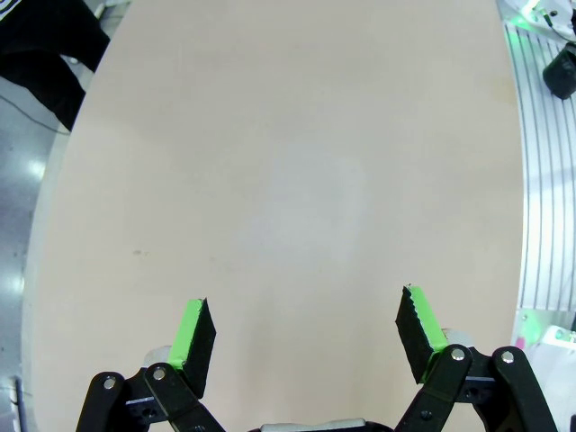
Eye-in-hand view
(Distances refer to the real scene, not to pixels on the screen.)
Prompt: Work out how far the point at (554, 349) is from the point at (233, 225). No need to be exact.
Response: roughly 0.47 metres

Prompt: Nearer to camera: the point at (191, 374), or the point at (543, 42)?
Response: the point at (191, 374)

Prompt: What's the distance to the point at (226, 259) from the camera position? No need to be exact.
Response: roughly 0.34 metres

